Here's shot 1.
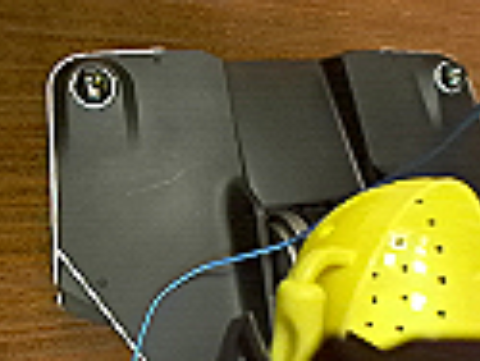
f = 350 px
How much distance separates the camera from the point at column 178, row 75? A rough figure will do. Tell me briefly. Somewhere near 0.46 metres.
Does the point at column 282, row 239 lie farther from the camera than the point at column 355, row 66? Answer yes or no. no
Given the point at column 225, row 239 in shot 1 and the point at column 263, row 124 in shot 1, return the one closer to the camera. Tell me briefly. The point at column 225, row 239 in shot 1.
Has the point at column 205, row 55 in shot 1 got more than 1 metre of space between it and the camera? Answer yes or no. no
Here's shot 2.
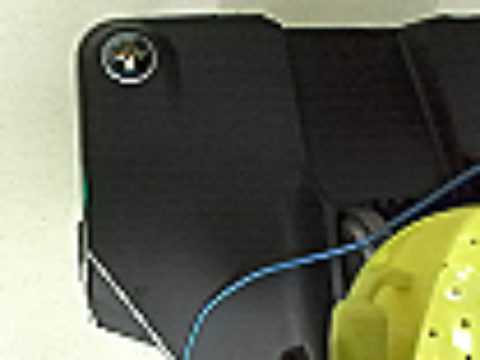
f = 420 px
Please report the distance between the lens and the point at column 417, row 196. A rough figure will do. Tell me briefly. 0.48 metres from the camera.
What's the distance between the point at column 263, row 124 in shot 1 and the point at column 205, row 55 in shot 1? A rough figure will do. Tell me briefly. It comes to 0.13 metres.
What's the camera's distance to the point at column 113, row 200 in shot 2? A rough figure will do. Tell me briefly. The point at column 113, row 200 in shot 2 sits about 0.41 metres away.
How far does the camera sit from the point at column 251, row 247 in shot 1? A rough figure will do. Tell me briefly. Maybe 0.39 metres.
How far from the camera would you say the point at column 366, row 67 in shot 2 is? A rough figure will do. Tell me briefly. Roughly 0.52 metres.
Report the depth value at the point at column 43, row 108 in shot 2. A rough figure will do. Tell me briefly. It's 0.72 metres away.
